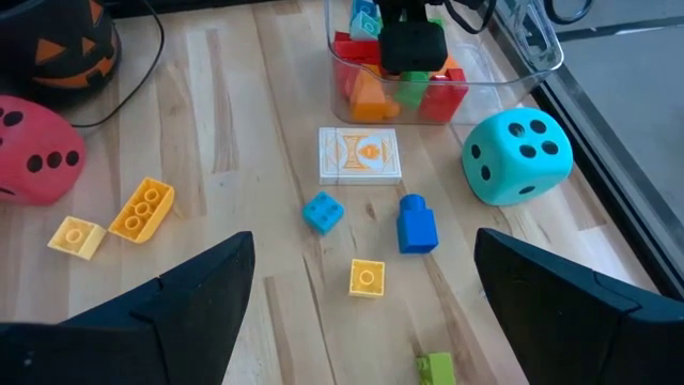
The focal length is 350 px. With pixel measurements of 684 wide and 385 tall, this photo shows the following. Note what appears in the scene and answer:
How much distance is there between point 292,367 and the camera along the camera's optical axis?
312 millimetres

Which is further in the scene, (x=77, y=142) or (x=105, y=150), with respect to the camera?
(x=105, y=150)

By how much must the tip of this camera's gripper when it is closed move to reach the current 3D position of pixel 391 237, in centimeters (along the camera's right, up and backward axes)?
(4.5, -3.3, -26.6)

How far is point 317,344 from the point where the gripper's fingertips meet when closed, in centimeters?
24.9

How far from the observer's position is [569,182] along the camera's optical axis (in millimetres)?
424

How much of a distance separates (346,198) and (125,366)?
344 millimetres

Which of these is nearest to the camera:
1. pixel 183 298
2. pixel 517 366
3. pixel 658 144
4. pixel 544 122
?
pixel 183 298

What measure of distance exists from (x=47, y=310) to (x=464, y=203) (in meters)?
0.43

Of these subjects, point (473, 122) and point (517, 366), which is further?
point (473, 122)

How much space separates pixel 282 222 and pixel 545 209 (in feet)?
1.00

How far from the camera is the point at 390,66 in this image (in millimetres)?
341

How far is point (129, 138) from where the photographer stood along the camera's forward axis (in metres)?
0.40

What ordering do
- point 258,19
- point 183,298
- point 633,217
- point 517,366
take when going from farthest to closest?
point 258,19, point 633,217, point 517,366, point 183,298

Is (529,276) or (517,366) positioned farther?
(517,366)

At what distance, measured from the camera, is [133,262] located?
1.121 ft

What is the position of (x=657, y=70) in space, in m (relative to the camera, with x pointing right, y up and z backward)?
(1.683, 0.633, -1.827)

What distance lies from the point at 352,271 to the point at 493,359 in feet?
0.52

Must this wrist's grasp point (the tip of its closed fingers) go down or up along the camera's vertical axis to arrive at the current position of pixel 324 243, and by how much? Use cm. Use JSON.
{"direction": "down", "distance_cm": 3.8}

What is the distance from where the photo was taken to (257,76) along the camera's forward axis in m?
0.46

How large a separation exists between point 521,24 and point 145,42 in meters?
0.52

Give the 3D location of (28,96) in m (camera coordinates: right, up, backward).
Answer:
(-0.336, 0.100, -0.371)

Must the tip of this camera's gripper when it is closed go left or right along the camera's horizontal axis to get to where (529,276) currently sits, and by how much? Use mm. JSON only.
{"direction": "right", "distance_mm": 34}

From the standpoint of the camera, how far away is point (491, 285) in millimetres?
98

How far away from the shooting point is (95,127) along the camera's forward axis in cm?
40.7

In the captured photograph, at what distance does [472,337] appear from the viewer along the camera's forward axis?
336 mm

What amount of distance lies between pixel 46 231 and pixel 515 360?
1.575 feet

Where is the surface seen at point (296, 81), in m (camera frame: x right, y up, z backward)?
(-0.058, 0.144, -0.463)
